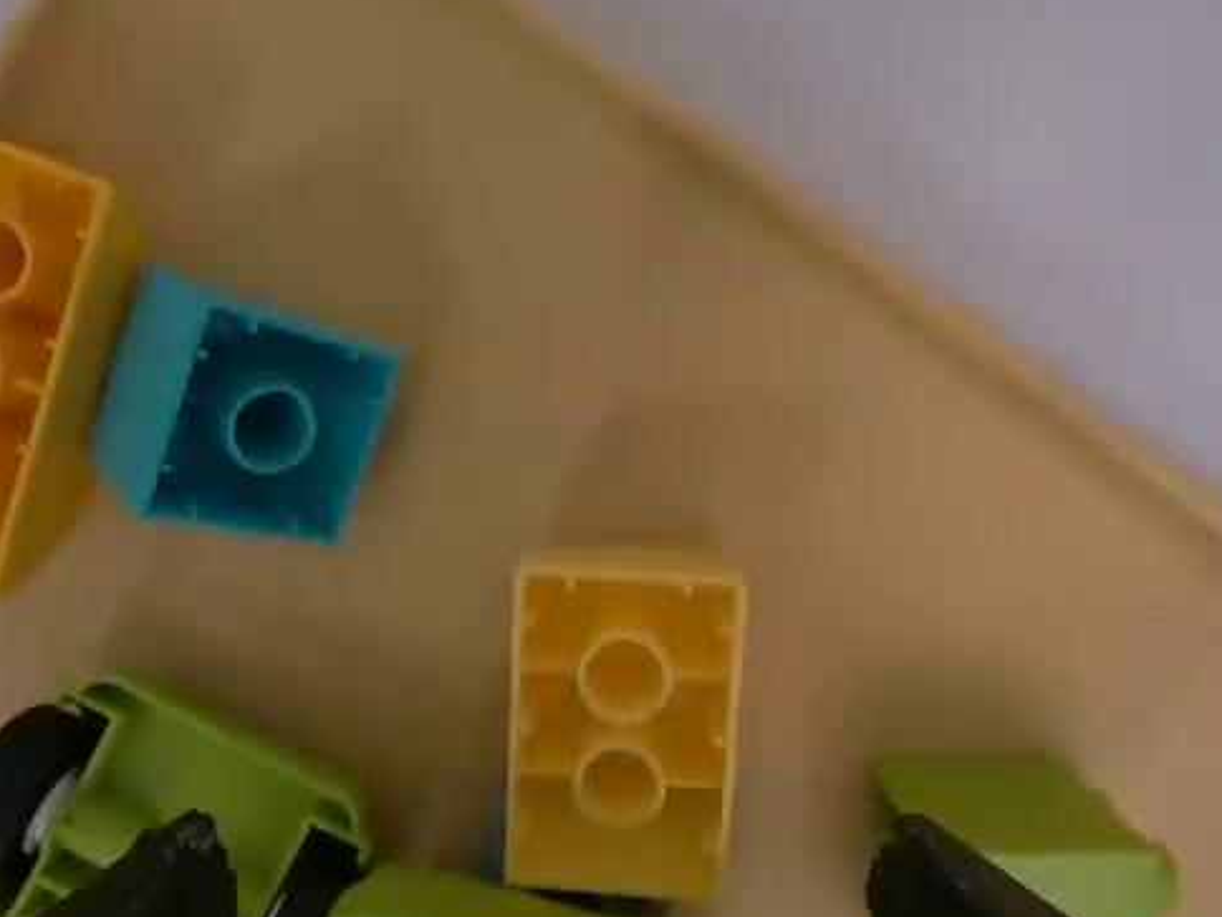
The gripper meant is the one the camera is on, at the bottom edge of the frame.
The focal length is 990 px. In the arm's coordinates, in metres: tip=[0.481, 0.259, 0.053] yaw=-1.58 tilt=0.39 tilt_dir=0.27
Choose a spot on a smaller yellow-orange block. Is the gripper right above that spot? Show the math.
Smaller yellow-orange block: pixel (629, 637)
Spot straight below the gripper: (583, 723)
Gap right in the picture ≈ 0.006 m
Gap up in the picture ≈ 0.013 m
Picture right, in the arm's axes = (cos(yaw), sin(yaw)) = (cos(-1.58), sin(-1.58)) = (-0.009, -1.000)
Picture up, in the arm's axes = (-sin(yaw), cos(yaw)) = (1.000, -0.009)
Move = gap right × picture right + gap up × picture up = 0.006 × (-0.009, -1.000) + 0.013 × (1.000, -0.009) = (0.013, -0.006) m
Goal = tip + move = (0.481, 0.259) + (0.013, -0.006) = (0.494, 0.253) m
Distance to move = √(0.013² + (-0.006)²) = 0.014 m
Lined up (within 0.02 m)? 0.014 < 0.02, so yes
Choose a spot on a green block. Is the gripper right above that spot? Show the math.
Green block: pixel (1016, 807)
Spot straight below the gripper: (583, 723)
Gap right in the picture ≈ 0.062 m
Gap up in the picture ≈ -0.012 m
Picture right, in the arm's axes = (cos(yaw), sin(yaw)) = (cos(-1.58), sin(-1.58)) = (-0.009, -1.000)
Picture up, in the arm's axes = (-sin(yaw), cos(yaw)) = (1.000, -0.009)
Move = gap right × picture right + gap up × picture up = 0.062 × (-0.009, -1.000) + (-0.012) × (1.000, -0.009) = (-0.013, -0.062) m
Goal = tip + move = (0.481, 0.259) + (-0.013, -0.062) = (0.468, 0.197) m
Distance to move = √((-0.013)² + (-0.062)²) = 0.063 m
Lined up (within 0.02 m)? 0.063 ≥ 0.02, so no
